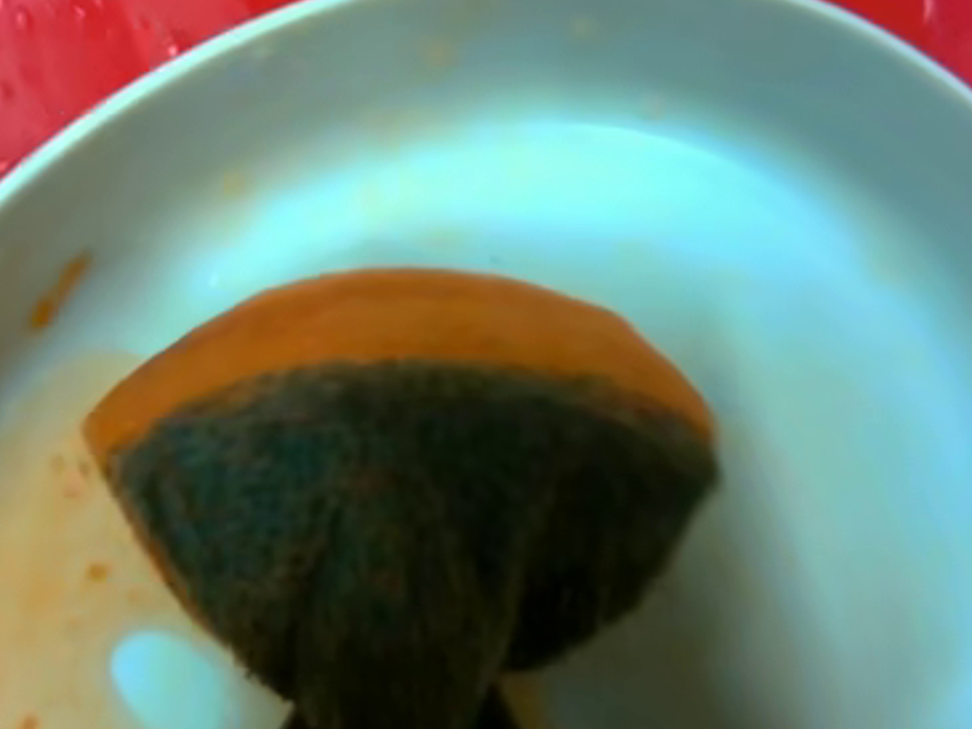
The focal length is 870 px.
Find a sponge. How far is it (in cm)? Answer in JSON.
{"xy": [408, 450], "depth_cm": 7.6}
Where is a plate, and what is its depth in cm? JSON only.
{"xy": [912, 674], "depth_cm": 12.7}
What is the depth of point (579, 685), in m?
0.110
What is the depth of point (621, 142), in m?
0.108
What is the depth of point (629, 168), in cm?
10.9
